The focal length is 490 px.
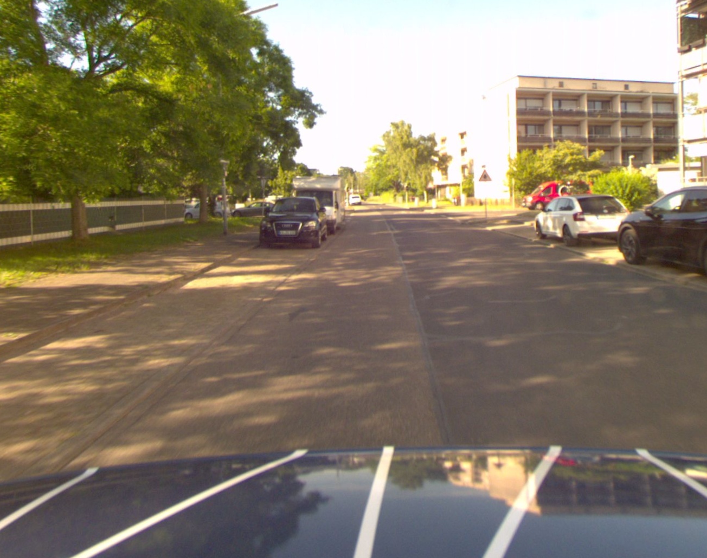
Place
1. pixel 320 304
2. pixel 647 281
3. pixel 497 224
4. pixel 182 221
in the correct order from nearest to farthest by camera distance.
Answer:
pixel 320 304 < pixel 647 281 < pixel 497 224 < pixel 182 221

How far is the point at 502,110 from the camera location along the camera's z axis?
49569 mm

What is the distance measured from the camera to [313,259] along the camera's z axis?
545 inches

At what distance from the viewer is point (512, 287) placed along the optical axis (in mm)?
8602

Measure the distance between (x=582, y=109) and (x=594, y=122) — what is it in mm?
2378

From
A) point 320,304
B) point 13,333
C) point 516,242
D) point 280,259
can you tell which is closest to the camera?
point 13,333

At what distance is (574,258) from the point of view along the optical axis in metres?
12.4

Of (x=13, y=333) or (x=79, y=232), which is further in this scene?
(x=79, y=232)

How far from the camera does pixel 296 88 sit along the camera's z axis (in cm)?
2486

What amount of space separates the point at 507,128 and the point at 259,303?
47165 millimetres

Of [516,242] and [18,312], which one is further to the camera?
[516,242]

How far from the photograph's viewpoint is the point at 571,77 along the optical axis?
160 feet

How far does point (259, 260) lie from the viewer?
13703mm

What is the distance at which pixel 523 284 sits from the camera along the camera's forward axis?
29.3 feet

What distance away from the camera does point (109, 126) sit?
1145 centimetres

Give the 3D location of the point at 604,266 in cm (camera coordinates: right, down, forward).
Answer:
(577, -30, 1094)

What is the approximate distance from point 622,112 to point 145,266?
175 ft

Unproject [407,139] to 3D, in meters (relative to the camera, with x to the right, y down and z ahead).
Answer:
(7.91, -19.61, 66.84)

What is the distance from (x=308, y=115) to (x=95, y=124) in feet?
45.7

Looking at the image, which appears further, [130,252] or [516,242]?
[516,242]

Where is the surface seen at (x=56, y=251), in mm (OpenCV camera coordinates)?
(-8096, -842, 14326)

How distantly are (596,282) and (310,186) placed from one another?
1500 centimetres

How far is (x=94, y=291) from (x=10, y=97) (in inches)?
168
